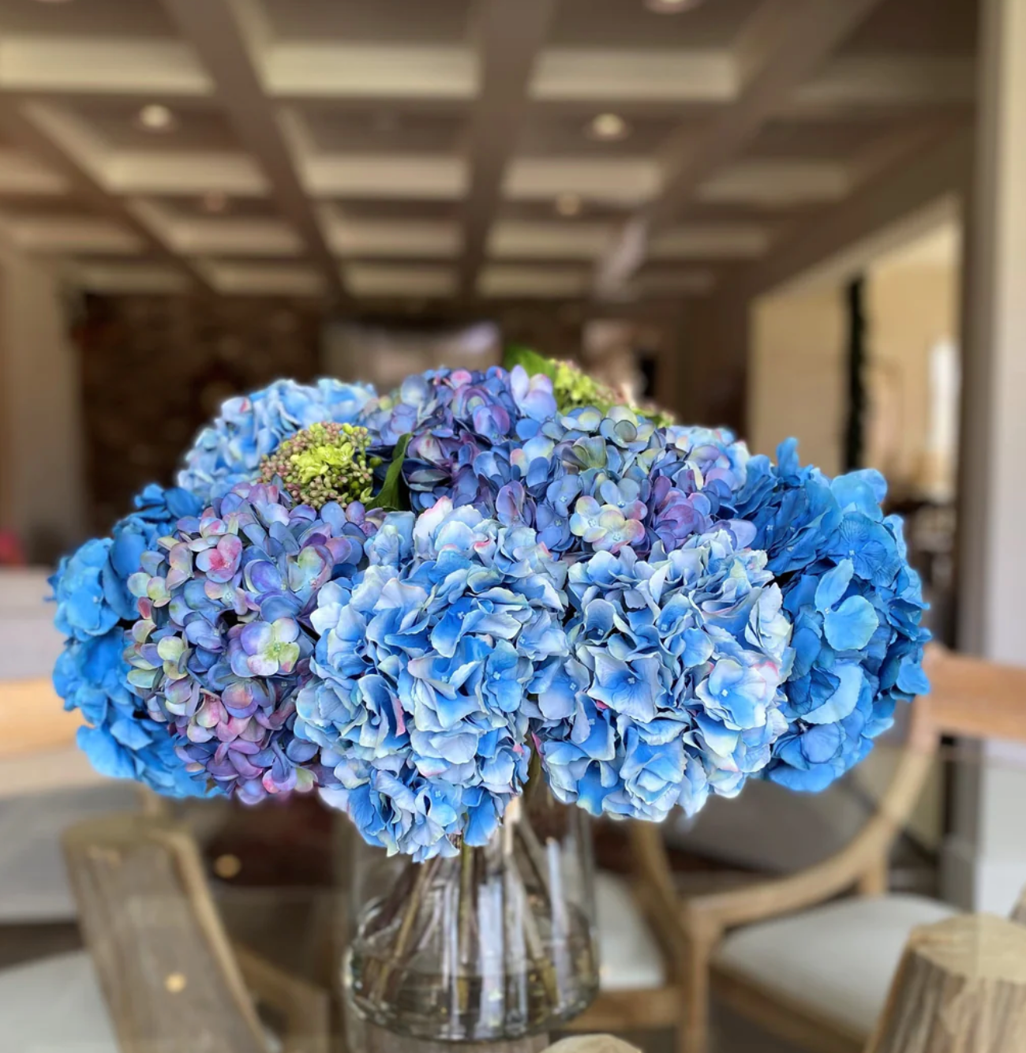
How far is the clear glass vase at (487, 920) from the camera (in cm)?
69.0
